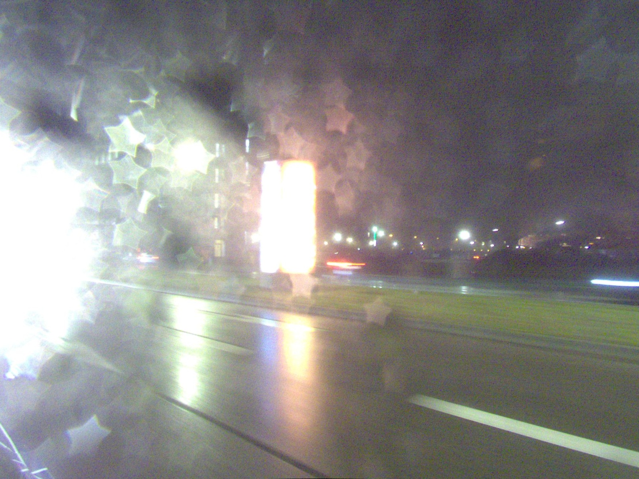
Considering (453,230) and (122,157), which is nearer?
(453,230)

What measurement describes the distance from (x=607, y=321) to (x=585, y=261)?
55.0m

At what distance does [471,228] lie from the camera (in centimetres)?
2207

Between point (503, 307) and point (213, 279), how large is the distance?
38.9 ft

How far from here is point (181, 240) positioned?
62721 millimetres

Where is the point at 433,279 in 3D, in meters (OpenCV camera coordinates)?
(6.87, 2.32, 23.87)

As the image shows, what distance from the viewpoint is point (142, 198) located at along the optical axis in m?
64.4

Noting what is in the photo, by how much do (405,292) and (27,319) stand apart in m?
9.34

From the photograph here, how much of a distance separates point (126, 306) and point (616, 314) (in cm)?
1107

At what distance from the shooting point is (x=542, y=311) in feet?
26.7

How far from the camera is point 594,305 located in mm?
8834

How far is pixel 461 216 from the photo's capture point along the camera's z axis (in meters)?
22.7

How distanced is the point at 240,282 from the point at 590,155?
58.1 feet

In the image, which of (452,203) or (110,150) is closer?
(452,203)

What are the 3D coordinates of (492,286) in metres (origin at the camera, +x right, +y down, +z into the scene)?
(8.62, 2.26, 19.82)

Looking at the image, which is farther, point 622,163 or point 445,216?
point 445,216

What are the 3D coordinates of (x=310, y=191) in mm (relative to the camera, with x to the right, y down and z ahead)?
(-267, -1441, 12289)

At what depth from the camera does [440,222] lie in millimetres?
22675

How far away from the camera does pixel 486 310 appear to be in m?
8.31

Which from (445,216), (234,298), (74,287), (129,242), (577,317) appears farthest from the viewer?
(129,242)

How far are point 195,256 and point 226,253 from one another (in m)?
5.96

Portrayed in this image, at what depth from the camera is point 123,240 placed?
68868 millimetres

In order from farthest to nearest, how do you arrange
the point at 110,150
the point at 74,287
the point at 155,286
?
the point at 110,150 → the point at 74,287 → the point at 155,286
